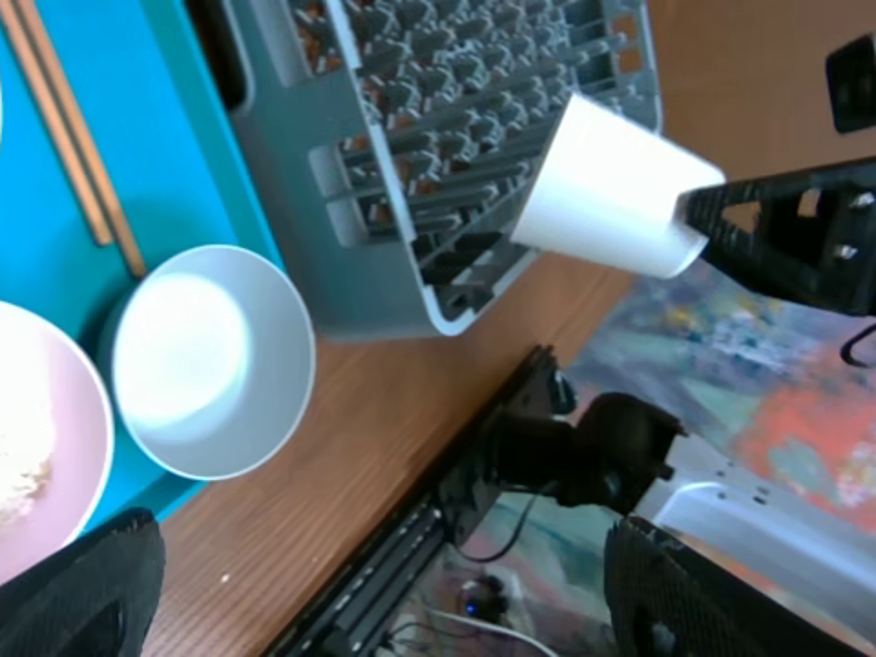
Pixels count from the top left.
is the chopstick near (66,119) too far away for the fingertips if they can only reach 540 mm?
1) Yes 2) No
2) No
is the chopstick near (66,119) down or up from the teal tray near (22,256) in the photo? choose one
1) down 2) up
2) up
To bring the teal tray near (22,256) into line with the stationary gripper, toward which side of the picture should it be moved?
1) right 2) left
1) right
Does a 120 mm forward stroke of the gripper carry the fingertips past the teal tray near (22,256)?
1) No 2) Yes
1) No
